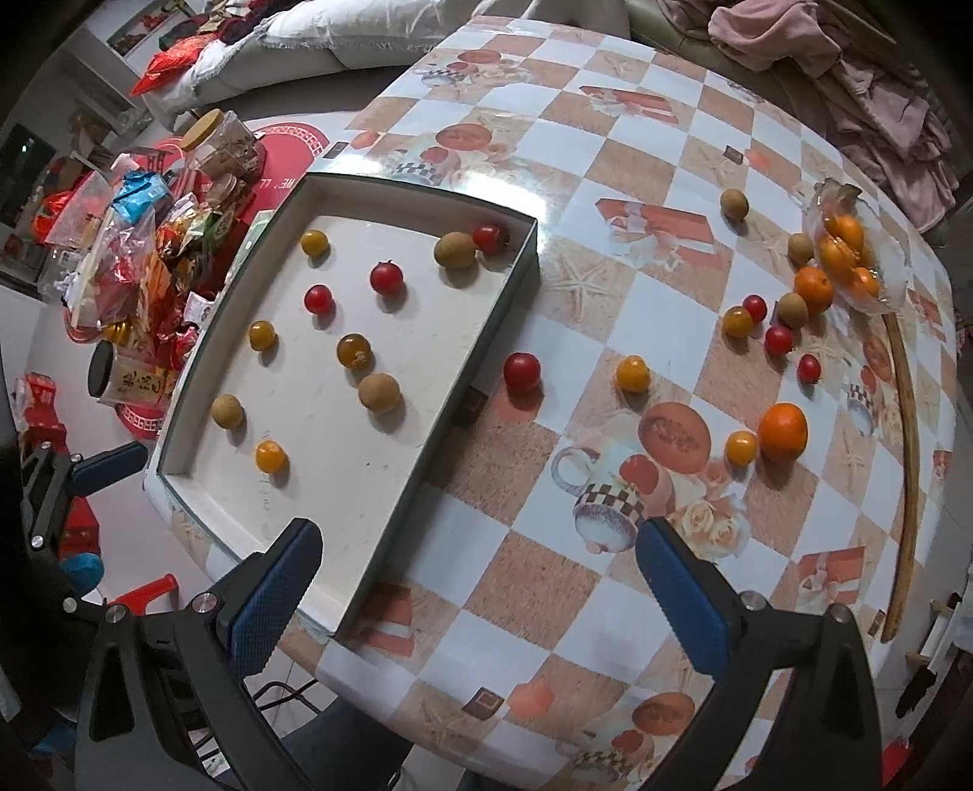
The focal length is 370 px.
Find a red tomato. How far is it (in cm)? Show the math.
Position in the image: (522, 369)
Endpoints: (522, 353), (522, 392)
Apparent span = 392 − 353 = 39 px
Actual span ≈ 2.3 cm
Depth = focal length × actual span / apparent span = 370 × 2.3 / 39 = 21.8 cm
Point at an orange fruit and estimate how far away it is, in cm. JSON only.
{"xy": [782, 429], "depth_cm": 17.3}
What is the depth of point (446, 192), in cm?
22.2
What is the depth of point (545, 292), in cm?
23.7
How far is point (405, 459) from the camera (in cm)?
23.1
